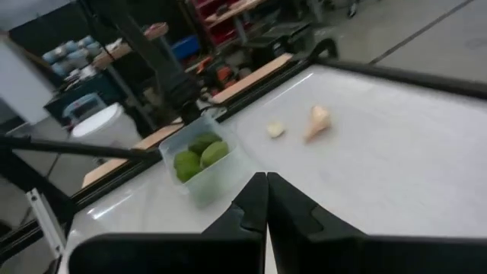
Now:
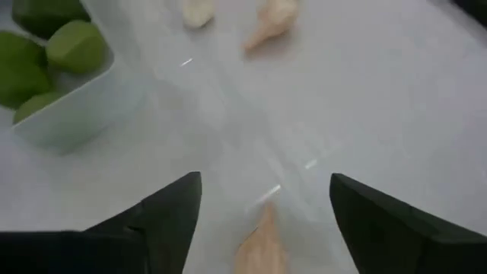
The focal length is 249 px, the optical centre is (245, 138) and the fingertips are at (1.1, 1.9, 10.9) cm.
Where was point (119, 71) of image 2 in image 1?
[238, 152]
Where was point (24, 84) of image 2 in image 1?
[191, 169]
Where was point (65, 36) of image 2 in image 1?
[210, 148]
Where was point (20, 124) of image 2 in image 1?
[186, 183]
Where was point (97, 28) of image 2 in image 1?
[225, 143]
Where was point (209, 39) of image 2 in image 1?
[284, 140]
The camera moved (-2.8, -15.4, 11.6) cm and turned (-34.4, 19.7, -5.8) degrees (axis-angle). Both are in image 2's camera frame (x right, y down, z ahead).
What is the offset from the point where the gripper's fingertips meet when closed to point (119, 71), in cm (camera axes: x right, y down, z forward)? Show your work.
Match in image 1: (238, 152)
Lens distortion: small
With the camera's turn undone = (238, 152) rotated by (34.4, -19.7, 5.8) degrees = (143, -27)
Shift in y = -27 - 71 = -98 px
Pixels from centre = -27 - 138 = -165 px
Depth = (focal length * move down - pixels from centre * move ahead) / shift = (249 * (-15.4) - (-165) * 11.6) / (-98) = (-3834.6 - (-1914)) / (-98) = -1920.6 / (-98) = 19.6 cm
Right of the camera ~ -10.0 cm
Down from the camera ~ -5.4 cm
Offset = (right, down, depth) - fingertips = (-10.0, -5.4, 19.6) - (1.1, 1.9, 10.9) = (-11.1, -7.3, 8.7) cm
Between the fingers? no
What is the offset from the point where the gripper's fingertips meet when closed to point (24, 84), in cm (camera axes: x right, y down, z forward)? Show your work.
Match in image 1: (191, 169)
Lens distortion: small
With the camera's turn undone = (191, 169) rotated by (34.4, -19.7, 5.8) degrees = (77, -14)
Shift in y = -14 - 84 = -98 px
Pixels from centre = -14 - 138 = -152 px
Depth = (focal length * move down - pixels from centre * move ahead) / shift = (249 * (-15.4) - (-152) * 11.6) / (-98) = (-3834.6 - (-1763.2)) / (-98) = -2071.4 / (-98) = 21.1 cm
Right of the camera ~ -19.0 cm
Down from the camera ~ -4.6 cm
Offset = (right, down, depth) - fingertips = (-19.0, -4.6, 21.1) - (1.1, 1.9, 10.9) = (-20.1, -6.5, 10.2) cm
Between the fingers? no
